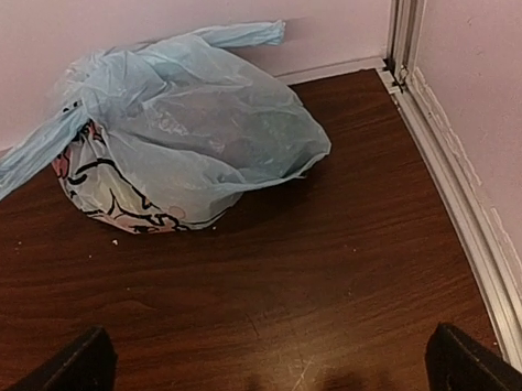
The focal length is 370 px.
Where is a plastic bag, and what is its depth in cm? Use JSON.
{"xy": [170, 128], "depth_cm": 29.7}
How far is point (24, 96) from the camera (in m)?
0.413
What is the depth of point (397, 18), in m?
0.417
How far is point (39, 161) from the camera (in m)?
0.287
